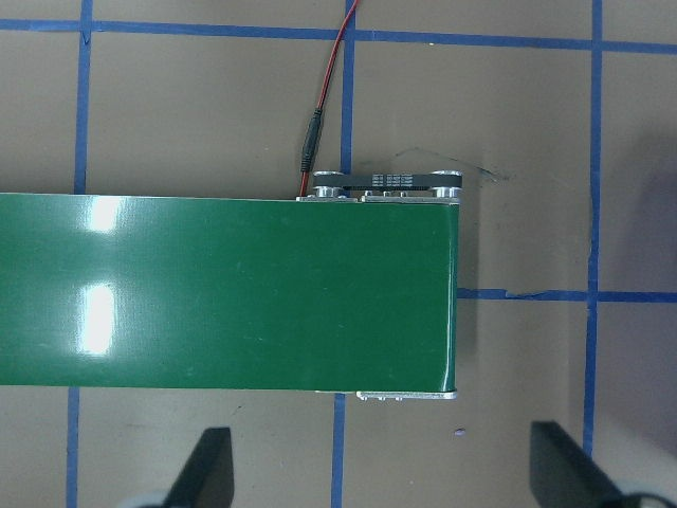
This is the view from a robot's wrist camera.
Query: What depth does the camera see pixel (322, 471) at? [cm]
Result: 45.3 centimetres.
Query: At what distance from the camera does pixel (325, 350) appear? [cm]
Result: 38.6 centimetres.
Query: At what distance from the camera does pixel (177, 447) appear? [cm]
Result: 44.8 centimetres.
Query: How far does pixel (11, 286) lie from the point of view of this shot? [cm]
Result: 37.6 centimetres.
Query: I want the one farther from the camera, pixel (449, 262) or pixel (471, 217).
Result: Pixel (471, 217).
